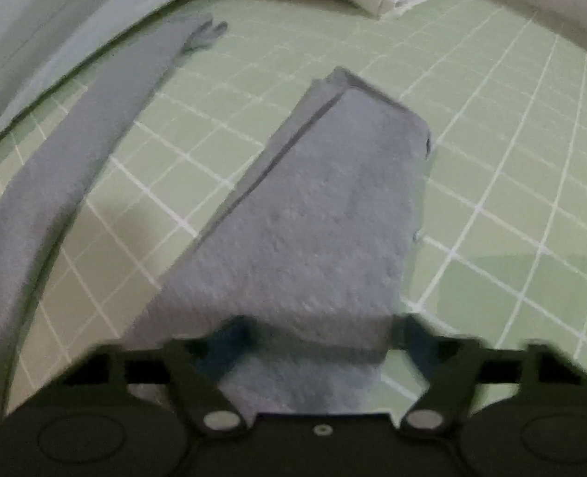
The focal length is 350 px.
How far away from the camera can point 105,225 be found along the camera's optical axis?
21.6 cm

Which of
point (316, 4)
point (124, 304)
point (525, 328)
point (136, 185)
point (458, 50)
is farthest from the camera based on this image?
point (316, 4)

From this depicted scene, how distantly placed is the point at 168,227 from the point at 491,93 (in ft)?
0.900

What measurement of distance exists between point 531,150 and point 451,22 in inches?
8.63

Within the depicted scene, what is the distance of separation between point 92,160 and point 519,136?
0.337 meters

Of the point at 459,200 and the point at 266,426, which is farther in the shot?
the point at 459,200

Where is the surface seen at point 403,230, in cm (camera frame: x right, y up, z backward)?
(5.8, 0.4, -17.8)

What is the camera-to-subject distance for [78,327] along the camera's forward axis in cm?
18.0

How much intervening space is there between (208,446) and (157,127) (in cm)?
26.8

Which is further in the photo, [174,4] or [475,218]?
[174,4]

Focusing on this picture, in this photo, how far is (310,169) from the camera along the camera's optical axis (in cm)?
20.5

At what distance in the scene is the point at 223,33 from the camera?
0.355 m

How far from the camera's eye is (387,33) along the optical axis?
0.307 m

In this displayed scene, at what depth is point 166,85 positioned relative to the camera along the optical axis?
0.302 m

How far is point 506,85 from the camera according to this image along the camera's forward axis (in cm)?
24.9

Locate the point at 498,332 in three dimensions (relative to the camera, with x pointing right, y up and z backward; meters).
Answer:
(0.102, -0.048, -0.150)

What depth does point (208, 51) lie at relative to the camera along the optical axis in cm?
33.3

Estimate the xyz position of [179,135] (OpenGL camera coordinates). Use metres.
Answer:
(-0.090, 0.080, -0.255)

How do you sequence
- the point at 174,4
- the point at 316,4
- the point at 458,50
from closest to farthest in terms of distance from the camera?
1. the point at 458,50
2. the point at 316,4
3. the point at 174,4

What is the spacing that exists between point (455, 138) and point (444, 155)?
0.021 meters

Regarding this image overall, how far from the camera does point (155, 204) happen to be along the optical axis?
221 millimetres

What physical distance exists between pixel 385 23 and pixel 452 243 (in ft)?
0.918

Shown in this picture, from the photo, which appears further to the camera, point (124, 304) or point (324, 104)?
point (324, 104)
